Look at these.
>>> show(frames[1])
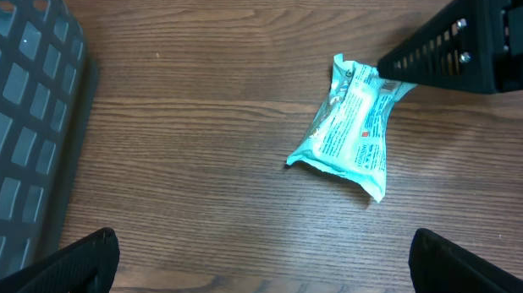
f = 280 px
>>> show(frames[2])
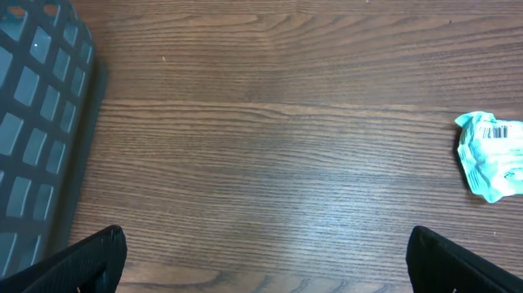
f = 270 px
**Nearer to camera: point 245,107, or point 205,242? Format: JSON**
{"estimate": "point 205,242"}

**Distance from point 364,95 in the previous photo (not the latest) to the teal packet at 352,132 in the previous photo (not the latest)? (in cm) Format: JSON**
{"estimate_cm": 3.7}

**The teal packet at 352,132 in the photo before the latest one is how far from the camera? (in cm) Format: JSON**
{"estimate_cm": 22.4}

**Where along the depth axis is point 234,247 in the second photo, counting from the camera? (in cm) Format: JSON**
{"estimate_cm": 22.5}

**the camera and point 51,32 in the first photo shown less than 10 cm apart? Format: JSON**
{"estimate": false}

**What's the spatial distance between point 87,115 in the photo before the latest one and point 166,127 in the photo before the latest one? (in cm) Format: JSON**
{"estimate_cm": 8.5}

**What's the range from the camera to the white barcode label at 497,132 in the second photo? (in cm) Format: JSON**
{"estimate_cm": 22.4}

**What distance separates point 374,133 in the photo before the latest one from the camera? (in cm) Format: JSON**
{"estimate_cm": 22.3}

